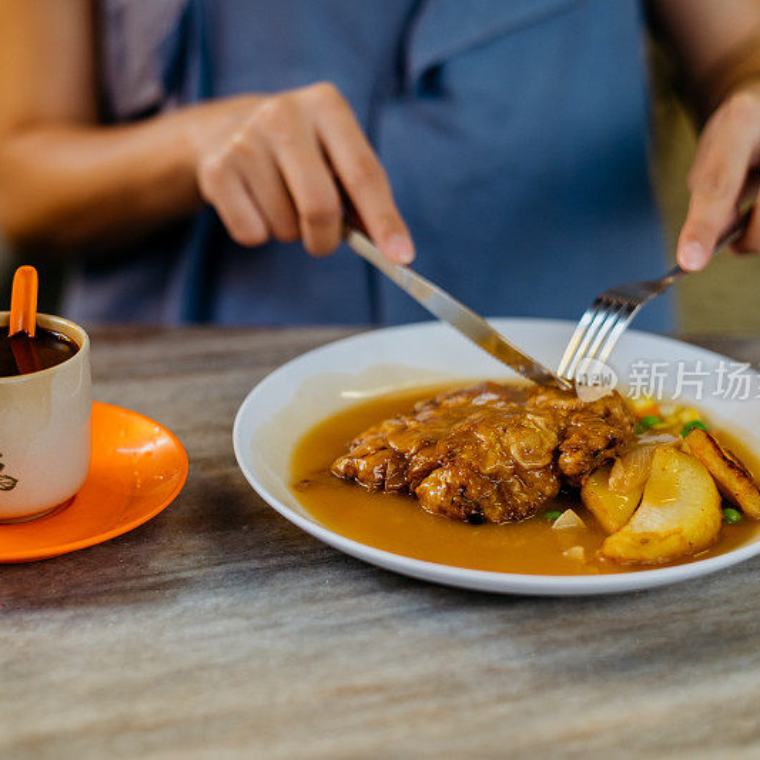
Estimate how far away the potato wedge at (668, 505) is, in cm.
67.6
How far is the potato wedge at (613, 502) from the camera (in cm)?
70.7
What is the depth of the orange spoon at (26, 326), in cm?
71.9
